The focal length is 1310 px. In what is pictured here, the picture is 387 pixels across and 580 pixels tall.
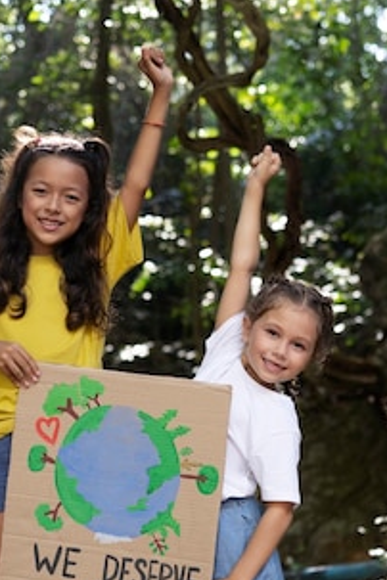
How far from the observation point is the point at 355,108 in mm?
11720

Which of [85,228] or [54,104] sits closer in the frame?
[85,228]

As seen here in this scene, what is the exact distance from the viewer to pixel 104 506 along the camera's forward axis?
9.08 feet

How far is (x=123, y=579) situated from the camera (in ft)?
8.98

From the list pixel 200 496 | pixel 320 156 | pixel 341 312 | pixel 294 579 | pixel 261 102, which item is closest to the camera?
pixel 200 496

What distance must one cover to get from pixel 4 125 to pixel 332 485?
15.8ft

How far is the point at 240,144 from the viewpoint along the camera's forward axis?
4.18 meters

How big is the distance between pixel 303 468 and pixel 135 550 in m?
4.37

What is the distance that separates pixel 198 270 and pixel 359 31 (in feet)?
22.0

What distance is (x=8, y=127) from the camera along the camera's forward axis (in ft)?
33.8

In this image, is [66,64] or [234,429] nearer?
[234,429]

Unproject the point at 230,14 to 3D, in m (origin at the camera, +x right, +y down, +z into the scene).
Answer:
(0.26, -1.91, 9.09)

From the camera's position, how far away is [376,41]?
14465 mm

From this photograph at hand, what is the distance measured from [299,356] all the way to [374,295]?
3.72 metres

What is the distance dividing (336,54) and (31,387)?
302 inches

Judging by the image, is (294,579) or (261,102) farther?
(261,102)

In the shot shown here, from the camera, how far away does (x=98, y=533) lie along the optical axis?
9.04 feet

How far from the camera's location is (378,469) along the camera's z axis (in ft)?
23.0

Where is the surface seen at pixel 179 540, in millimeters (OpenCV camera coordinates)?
(-30, 523, 2727)

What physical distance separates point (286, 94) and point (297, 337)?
7.11 m

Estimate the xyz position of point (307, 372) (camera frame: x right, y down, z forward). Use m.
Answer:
(0.61, 0.44, 7.03)

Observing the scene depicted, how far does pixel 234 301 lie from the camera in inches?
121

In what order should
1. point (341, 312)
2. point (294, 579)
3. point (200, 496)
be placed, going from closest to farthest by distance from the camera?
point (200, 496)
point (294, 579)
point (341, 312)
